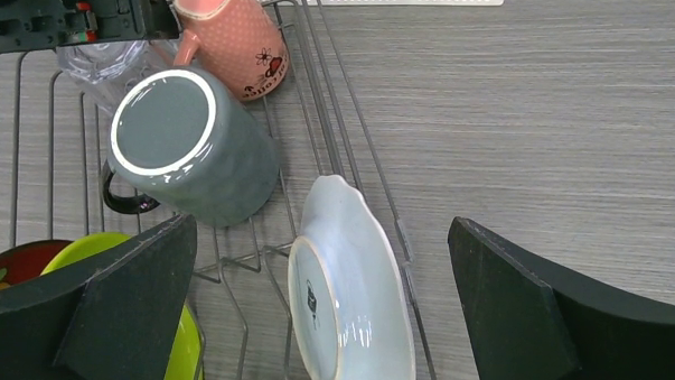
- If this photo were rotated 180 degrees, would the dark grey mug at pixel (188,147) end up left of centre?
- no
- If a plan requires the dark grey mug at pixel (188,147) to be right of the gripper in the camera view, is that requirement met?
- no
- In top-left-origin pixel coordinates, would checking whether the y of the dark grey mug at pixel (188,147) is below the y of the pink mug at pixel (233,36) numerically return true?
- no
